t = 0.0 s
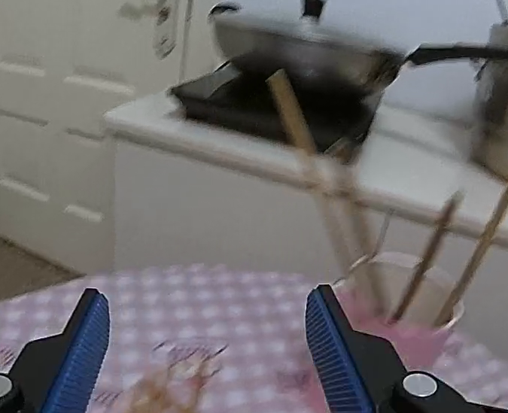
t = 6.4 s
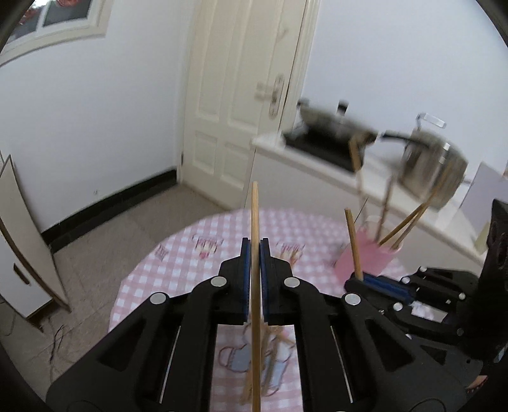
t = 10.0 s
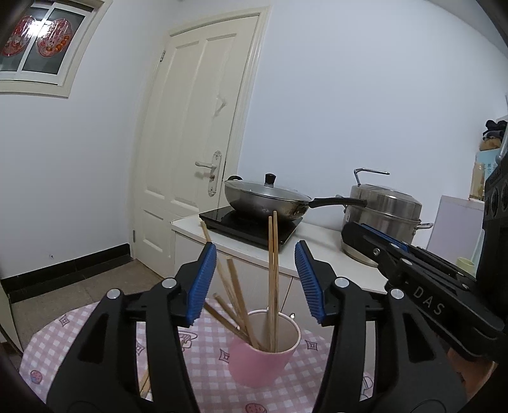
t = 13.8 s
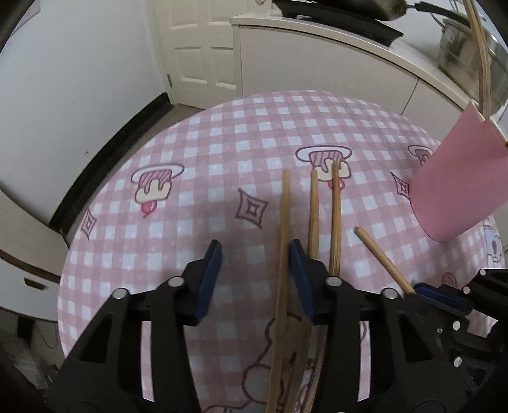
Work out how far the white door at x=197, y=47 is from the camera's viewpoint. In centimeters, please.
87.4 centimetres
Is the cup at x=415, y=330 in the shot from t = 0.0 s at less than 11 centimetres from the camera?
no
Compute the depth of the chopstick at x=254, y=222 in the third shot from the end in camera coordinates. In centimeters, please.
13.7 centimetres
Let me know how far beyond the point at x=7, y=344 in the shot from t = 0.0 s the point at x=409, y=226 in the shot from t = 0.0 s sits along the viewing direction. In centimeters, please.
21.5 centimetres
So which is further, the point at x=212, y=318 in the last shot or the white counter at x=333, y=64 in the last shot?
the white counter at x=333, y=64 in the last shot
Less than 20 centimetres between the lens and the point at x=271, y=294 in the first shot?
no
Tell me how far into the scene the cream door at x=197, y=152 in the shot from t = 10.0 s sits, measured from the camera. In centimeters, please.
110.5 centimetres
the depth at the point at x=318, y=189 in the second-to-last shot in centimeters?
88.0 centimetres
